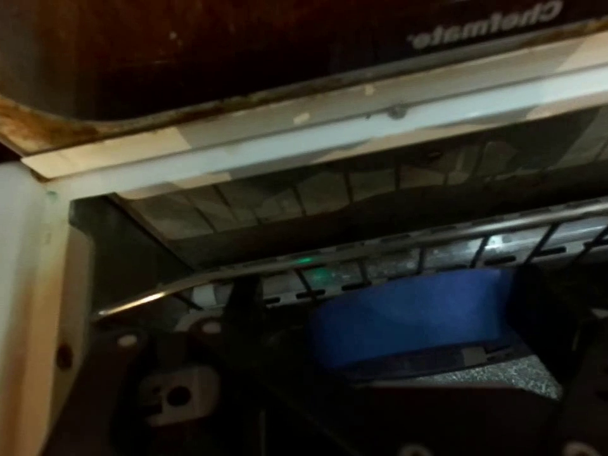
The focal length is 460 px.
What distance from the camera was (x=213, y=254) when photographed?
23.7cm

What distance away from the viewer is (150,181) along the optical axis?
0.15m

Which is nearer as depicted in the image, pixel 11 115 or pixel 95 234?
pixel 11 115

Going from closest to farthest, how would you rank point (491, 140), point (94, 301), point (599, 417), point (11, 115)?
point (599, 417) < point (11, 115) < point (94, 301) < point (491, 140)

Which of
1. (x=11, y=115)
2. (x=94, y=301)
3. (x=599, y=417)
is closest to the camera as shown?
(x=599, y=417)

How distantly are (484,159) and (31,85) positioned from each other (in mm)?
160

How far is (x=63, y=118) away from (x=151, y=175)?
3.0 cm

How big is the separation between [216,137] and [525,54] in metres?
0.09

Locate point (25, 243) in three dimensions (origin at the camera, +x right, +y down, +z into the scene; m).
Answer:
(-0.085, 0.005, 0.141)

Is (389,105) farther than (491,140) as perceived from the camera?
No

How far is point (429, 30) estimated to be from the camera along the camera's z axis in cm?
11.9

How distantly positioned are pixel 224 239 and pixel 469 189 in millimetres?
116

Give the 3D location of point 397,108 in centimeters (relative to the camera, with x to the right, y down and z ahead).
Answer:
(2.8, -3.6, 14.2)

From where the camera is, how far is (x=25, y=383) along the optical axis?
0.418 ft

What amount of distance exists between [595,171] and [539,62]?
10.1cm

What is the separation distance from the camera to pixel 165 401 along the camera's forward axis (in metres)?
0.11

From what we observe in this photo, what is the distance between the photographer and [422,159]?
7.19 inches

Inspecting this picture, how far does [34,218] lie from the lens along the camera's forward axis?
146 mm

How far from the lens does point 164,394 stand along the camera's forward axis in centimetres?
11.1

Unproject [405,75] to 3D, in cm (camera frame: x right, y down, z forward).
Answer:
(2.9, -4.3, 13.2)

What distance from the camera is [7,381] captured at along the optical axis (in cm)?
12.5

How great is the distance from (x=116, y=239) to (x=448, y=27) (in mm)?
133

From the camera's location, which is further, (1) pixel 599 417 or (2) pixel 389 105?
(2) pixel 389 105
